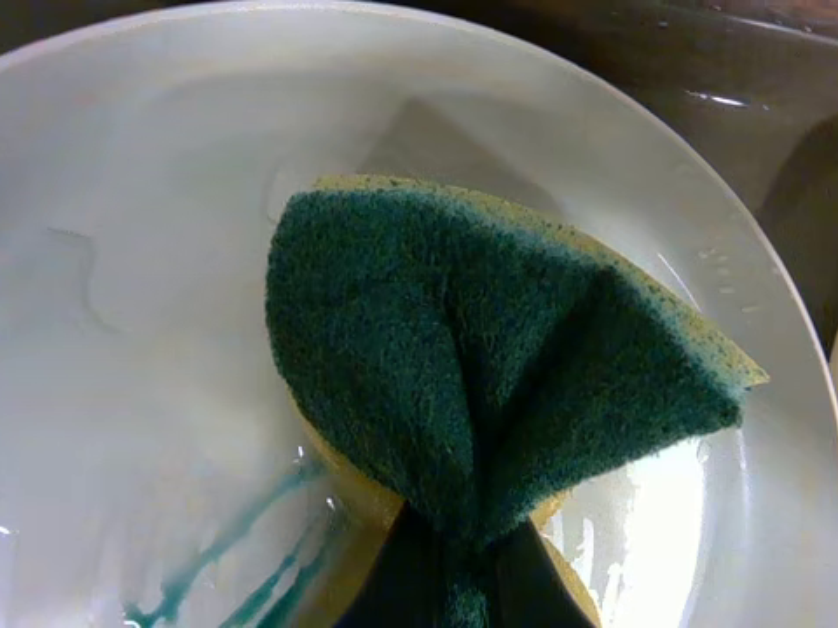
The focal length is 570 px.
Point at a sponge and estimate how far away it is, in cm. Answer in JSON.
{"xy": [494, 363], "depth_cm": 7.9}
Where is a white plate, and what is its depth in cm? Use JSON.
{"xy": [114, 150], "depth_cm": 9.2}
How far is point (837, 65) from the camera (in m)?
0.139
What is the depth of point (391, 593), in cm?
6.2
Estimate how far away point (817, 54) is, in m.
0.137
